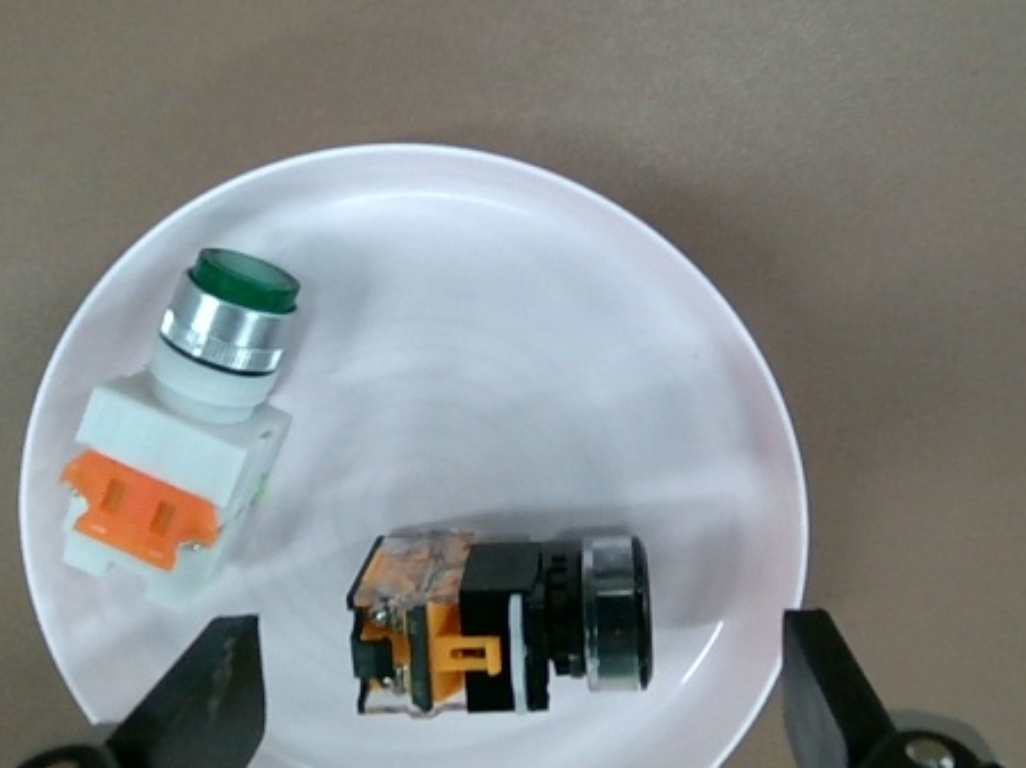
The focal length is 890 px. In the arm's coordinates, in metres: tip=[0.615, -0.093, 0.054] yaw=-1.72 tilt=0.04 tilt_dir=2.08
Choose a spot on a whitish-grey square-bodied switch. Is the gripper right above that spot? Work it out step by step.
Whitish-grey square-bodied switch: at (183, 434)
Spot straight below the gripper: (542, 509)
Error right in the image ≈ -0.077 m
Error up in the image ≈ 0.029 m
Image right, in the arm's axes = (cos(yaw), sin(yaw)) = (cos(-1.72), sin(-1.72)) = (-0.149, -0.989)
Image up, in the arm's axes = (-sin(yaw), cos(yaw)) = (0.989, -0.149)
Move = error right * image right + error up * image up = -0.077 * (-0.149, -0.989) + 0.029 * (0.989, -0.149) = (0.040, 0.072) m
New position = tip + move = (0.615, -0.093) + (0.040, 0.072) = (0.655, -0.021) m
Distance to move = sqrt(0.040^2 + 0.072^2) = 0.082 m
Lined up (within 0.02 m)? 0.082 >= 0.02, so no
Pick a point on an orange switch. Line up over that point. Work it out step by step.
Orange switch: at (498, 618)
Spot straight below the gripper: (542, 509)
Error right in the image ≈ -0.008 m
Error up in the image ≈ -0.012 m
Image right, in the arm's axes = (cos(yaw), sin(yaw)) = (cos(-1.72), sin(-1.72)) = (-0.149, -0.989)
Image up, in the arm's axes = (-sin(yaw), cos(yaw)) = (0.989, -0.149)
Move = error right * image right + error up * image up = -0.008 * (-0.149, -0.989) + (-0.012) * (0.989, -0.149) = (-0.011, 0.010) m
New position = tip + move = (0.615, -0.093) + (-0.011, 0.010) = (0.604, -0.083) m
Distance to move = sqrt((-0.011)^2 + 0.010^2) = 0.015 m
Already lined up (within 0.02 m)? 0.015 < 0.02, so yes
